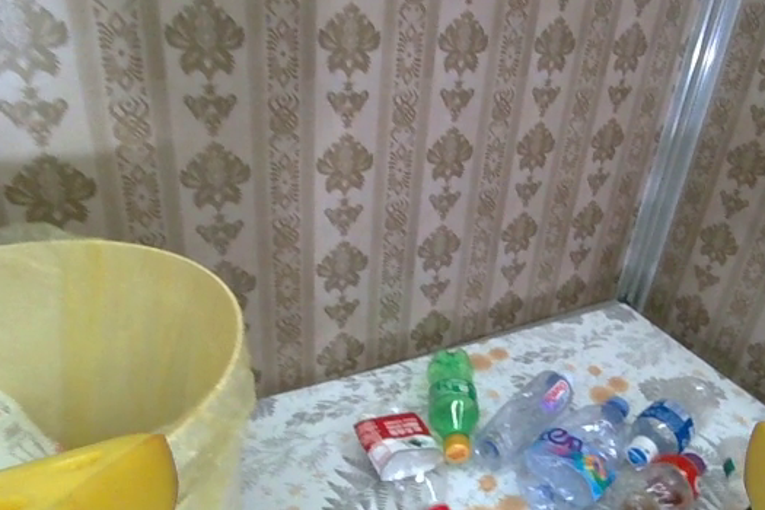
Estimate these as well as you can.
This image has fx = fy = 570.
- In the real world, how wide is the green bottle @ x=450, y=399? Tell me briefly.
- Maybe 2.2 inches.
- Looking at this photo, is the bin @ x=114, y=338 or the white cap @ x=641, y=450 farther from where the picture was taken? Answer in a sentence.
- The white cap is deeper.
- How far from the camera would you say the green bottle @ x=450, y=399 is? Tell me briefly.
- Maybe 26.4 inches.
